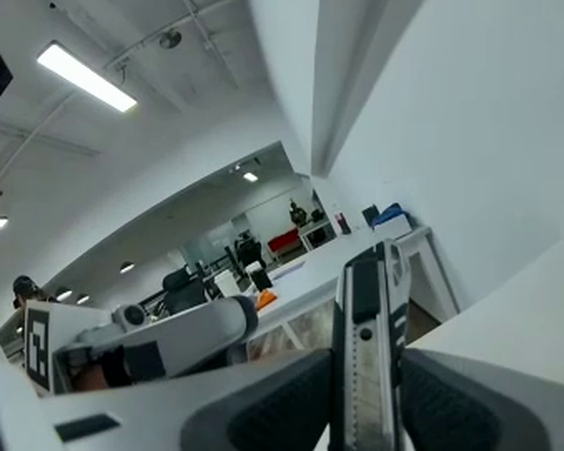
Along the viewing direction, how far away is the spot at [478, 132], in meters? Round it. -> Approx. 0.40 meters
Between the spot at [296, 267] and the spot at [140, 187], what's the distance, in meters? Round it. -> Approx. 3.41 meters
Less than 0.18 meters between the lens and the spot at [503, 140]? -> No
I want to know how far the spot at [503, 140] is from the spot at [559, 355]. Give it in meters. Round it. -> Approx. 0.40 meters
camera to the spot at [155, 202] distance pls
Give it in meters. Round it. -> Approx. 3.86 meters
